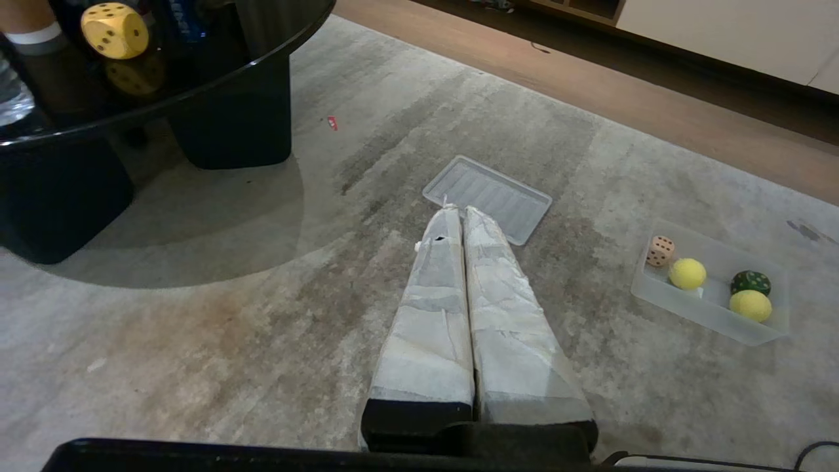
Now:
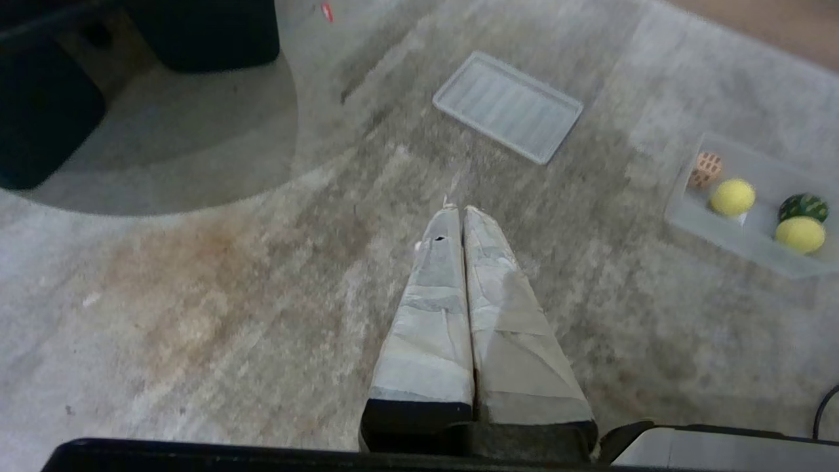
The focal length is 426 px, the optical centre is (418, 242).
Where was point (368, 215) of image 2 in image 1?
[364, 289]
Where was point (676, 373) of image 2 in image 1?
[656, 435]
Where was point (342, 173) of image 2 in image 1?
[341, 253]
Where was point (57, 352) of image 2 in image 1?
[53, 417]
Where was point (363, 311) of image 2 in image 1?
[357, 376]
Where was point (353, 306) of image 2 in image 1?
[348, 372]
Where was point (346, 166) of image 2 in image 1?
[345, 247]
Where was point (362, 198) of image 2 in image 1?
[359, 274]
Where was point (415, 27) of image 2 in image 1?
[407, 135]
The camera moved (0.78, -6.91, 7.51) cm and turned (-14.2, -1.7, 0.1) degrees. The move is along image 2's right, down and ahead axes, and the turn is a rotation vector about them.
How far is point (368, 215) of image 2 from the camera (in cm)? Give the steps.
In image 1: (364, 289)
Lens distortion: small
With the camera's turn undone = (364, 289) rotated by (14.2, 1.7, -0.1) degrees = (377, 183)
Disparity in y = 183 - 215 = -32 px
Pixels from centre = 183 - 242 = -59 px
Depth = (focal length × move down - pixels from centre × move ahead) / disparity = (426 × (-6.91) - (-59) × 7.51) / (-32) = (-2943.66 - (-443.09)) / (-32) = -2500.57 / (-32) = 78.1 cm
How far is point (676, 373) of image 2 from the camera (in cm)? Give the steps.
In image 1: (656, 435)
Lens distortion: small
With the camera's turn undone = (656, 435) rotated by (14.2, 1.7, -0.1) degrees = (654, 320)
Disparity in y = 320 - 373 = -53 px
Pixels from centre = 320 - 242 = 78 px
Depth = (focal length × move down - pixels from centre × move ahead) / disparity = (426 × (-6.91) - 78 × 7.51) / (-53) = (-2943.66 - 585.78) / (-53) = -3529.44 / (-53) = 66.6 cm
